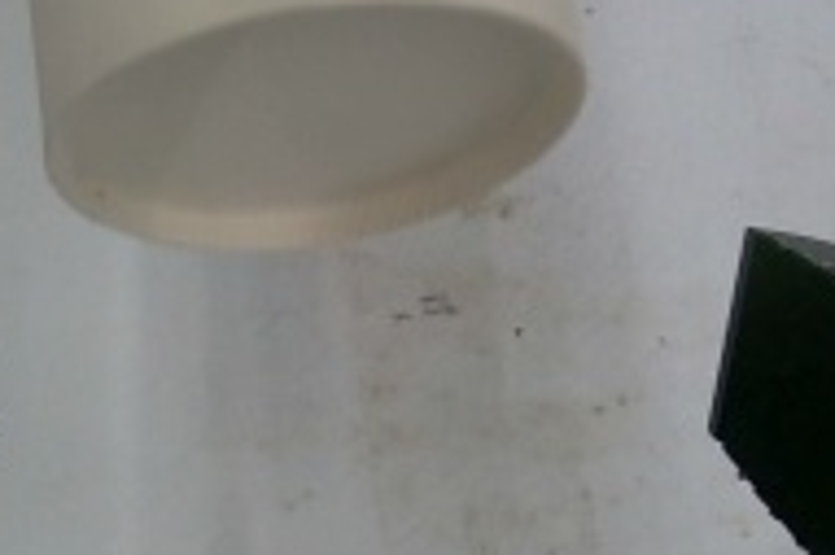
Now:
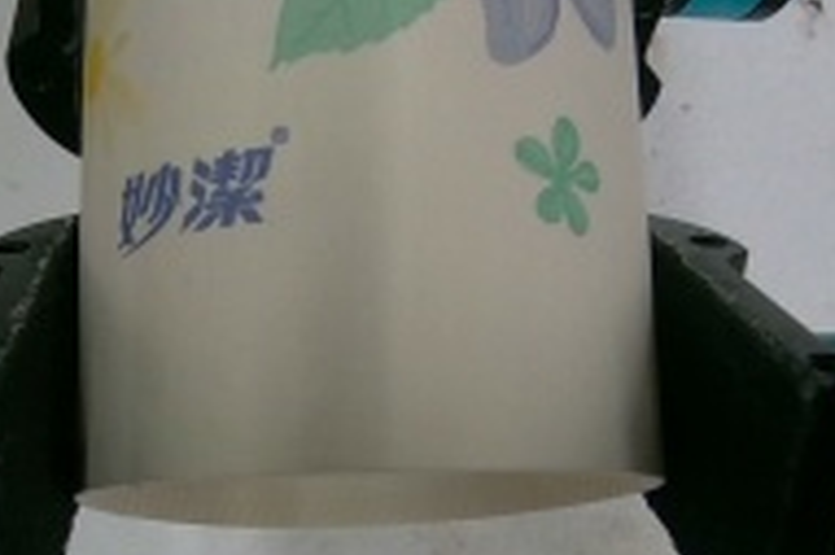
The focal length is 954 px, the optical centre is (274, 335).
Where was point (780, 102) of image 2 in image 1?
[678, 2]
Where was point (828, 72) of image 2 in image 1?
out of view
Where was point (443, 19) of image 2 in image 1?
out of view
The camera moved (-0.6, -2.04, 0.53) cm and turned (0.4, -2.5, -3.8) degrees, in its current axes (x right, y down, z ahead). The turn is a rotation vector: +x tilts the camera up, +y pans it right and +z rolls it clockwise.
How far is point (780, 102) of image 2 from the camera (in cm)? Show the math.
In image 1: (678, 2)
Lens distortion: small
With the camera's turn undone = (678, 2) rotated by (-0.4, 2.5, 3.8) degrees = (749, 32)
Parallax in y = 32 - 102 = -70 px
Pixels from centre = 32 - 335 = -303 px
Depth = (focal length * move down - pixels from centre * move ahead) / parallax = (954 * (-2.04) - (-303) * 0.53) / (-70) = (-1946.16 - (-160.59)) / (-70) = -1785.57 / (-70) = 25.5 cm
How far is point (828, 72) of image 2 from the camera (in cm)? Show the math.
In image 1: out of view, so can't triangulate
Estimated depth: about 25.6 cm
